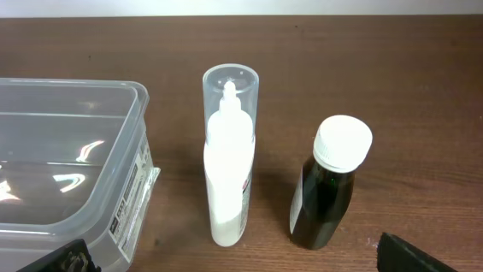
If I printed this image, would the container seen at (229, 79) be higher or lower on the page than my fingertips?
higher
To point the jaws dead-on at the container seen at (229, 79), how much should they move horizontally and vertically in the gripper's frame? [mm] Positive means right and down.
+3, -45
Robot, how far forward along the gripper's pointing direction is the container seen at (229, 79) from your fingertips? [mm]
80
